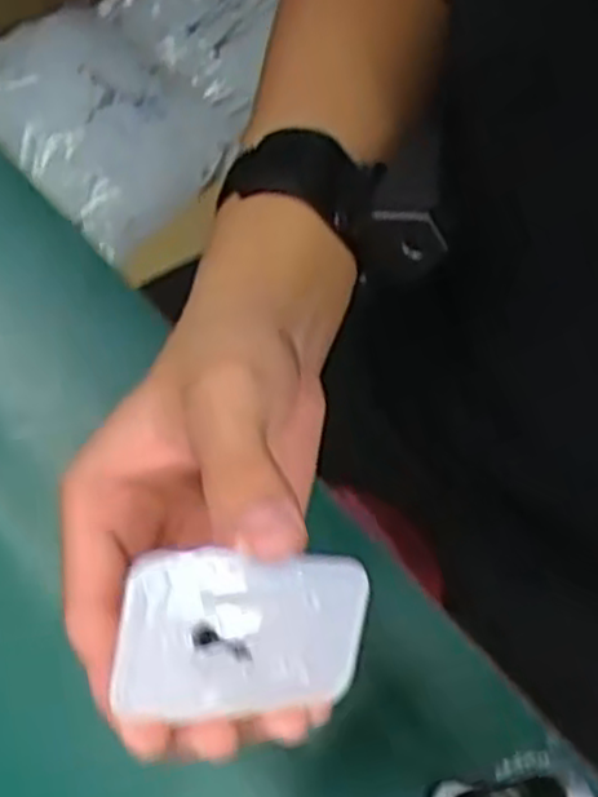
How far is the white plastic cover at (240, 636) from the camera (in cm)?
24.4
